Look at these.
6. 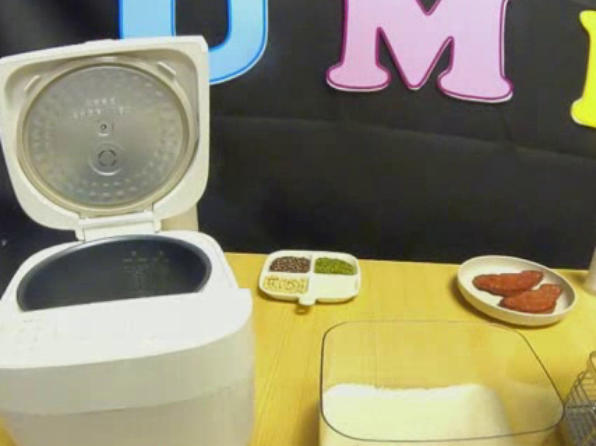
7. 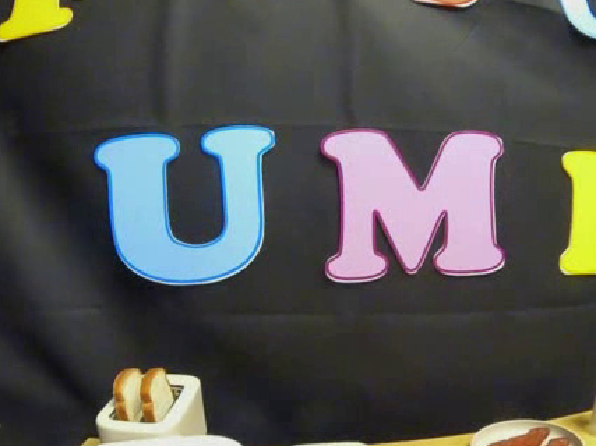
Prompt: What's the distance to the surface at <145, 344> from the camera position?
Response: 75.4 cm

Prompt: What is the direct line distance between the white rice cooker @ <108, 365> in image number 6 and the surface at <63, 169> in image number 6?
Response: 31.4 cm

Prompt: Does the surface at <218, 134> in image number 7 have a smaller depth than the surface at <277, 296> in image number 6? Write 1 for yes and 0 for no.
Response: 0

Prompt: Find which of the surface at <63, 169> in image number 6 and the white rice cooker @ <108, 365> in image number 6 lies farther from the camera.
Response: the surface at <63, 169> in image number 6

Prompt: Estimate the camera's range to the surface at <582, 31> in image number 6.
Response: 66.1 cm

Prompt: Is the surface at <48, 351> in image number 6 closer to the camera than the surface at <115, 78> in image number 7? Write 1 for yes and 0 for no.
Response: 1

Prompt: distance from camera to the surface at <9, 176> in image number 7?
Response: 73.5 cm

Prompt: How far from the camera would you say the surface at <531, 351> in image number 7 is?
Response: 77.2 cm

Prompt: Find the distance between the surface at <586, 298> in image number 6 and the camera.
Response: 64.5 cm

